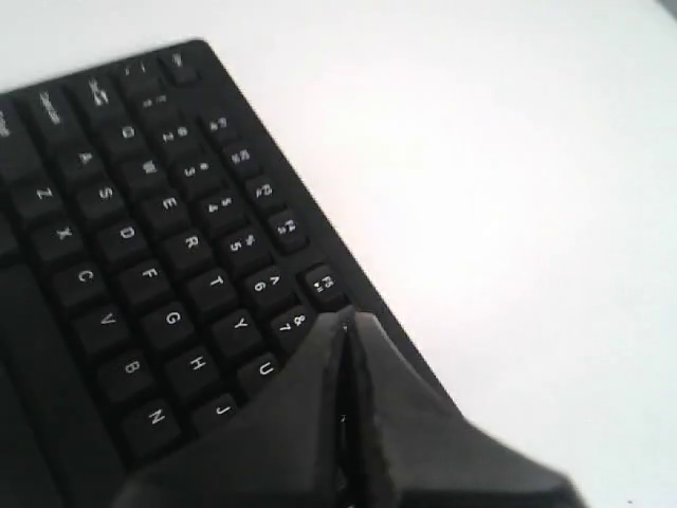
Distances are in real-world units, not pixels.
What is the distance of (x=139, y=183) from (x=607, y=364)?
0.733 feet

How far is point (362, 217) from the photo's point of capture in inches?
9.88

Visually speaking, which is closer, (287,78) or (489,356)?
(489,356)

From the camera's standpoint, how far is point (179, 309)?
0.612ft

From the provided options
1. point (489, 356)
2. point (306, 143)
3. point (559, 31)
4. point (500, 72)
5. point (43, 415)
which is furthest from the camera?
point (559, 31)

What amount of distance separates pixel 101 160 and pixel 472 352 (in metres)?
0.176

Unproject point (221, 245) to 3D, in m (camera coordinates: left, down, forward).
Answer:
(0.045, 0.004, 0.201)

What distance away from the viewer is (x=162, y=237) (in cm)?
20.0

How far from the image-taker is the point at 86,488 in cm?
15.8

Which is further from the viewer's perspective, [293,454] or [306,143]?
[306,143]

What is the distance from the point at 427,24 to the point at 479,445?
12.10 inches

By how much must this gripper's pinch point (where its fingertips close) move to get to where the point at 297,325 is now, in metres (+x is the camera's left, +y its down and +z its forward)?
(0.016, 0.000, 0.073)

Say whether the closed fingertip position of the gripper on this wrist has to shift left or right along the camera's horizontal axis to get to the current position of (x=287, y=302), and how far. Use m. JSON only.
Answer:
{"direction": "left", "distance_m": 0.021}

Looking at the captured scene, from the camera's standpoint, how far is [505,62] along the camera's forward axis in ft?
1.076

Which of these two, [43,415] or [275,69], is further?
[275,69]

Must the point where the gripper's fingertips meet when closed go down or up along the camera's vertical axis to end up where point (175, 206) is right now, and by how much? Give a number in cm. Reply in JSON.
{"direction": "up", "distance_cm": 4.4}

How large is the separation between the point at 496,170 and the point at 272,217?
13.8 cm

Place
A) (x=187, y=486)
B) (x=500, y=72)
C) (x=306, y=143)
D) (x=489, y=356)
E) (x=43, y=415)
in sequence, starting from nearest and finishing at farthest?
(x=187, y=486), (x=43, y=415), (x=489, y=356), (x=306, y=143), (x=500, y=72)

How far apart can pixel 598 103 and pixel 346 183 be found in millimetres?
184

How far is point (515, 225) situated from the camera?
10.65 inches

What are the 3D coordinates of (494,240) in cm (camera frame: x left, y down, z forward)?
(-7.9, 0.4, 26.3)

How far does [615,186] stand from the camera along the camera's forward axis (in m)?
0.300

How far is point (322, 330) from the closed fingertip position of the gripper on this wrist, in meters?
0.022

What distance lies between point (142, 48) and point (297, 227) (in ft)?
0.440

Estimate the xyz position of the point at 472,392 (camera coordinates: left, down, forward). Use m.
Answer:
(-0.057, 0.068, 0.224)

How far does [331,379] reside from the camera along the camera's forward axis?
86mm

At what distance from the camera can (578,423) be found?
230 mm
